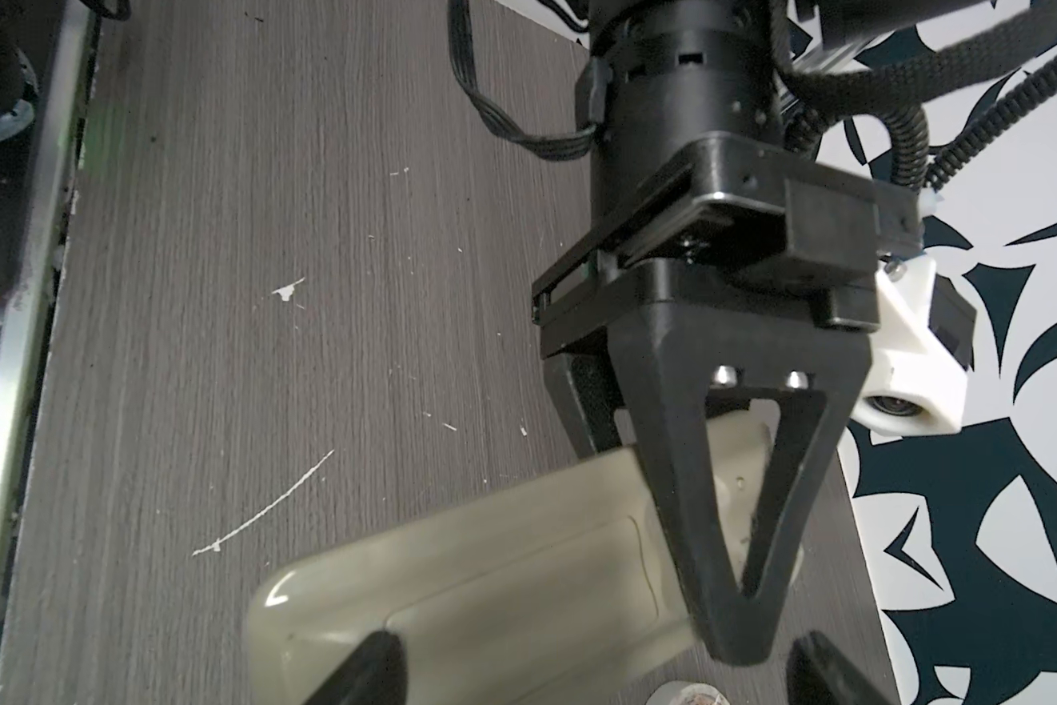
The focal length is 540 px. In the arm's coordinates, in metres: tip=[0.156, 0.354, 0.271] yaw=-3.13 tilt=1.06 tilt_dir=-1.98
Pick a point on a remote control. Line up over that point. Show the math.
Remote control: pixel (488, 614)
Where the gripper would land: (535, 656)
Error right in the image ≈ -0.010 m
Error up in the image ≈ 0.007 m
Image right, in the arm's axes = (cos(yaw), sin(yaw)) = (cos(-3.13), sin(-3.13)) = (-1.000, -0.012)
Image up, in the arm's axes = (-sin(yaw), cos(yaw)) = (0.012, -1.000)
Move = error right × image right + error up × image up = -0.010 × (-1.000, -0.012) + 0.007 × (0.012, -1.000) = (0.010, -0.007) m
Goal = tip + move = (0.156, 0.354) + (0.010, -0.007) = (0.166, 0.347) m
Distance to move = √(0.010² + (-0.007)²) = 0.012 m
Lined up already (within 0.02 m)? 0.012 < 0.02, so yes
